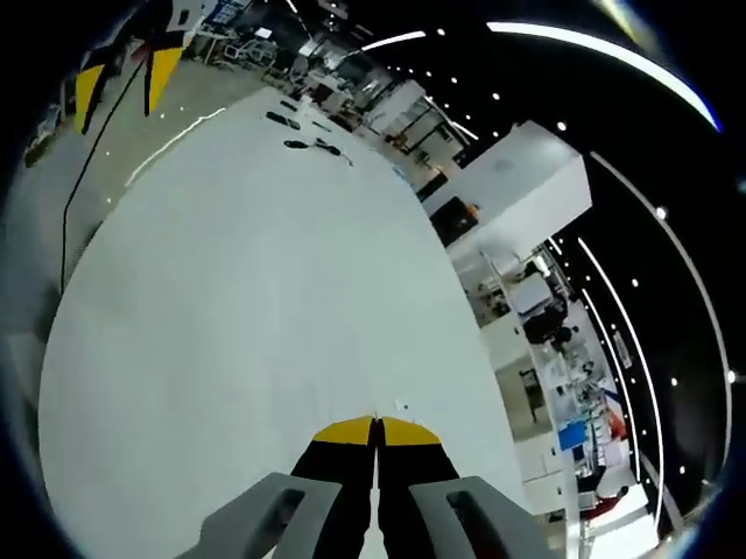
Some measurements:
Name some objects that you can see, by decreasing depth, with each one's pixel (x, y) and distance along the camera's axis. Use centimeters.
- white cabinet: [504, 339], 209.4 cm
- white cabinet: [539, 457], 142.3 cm

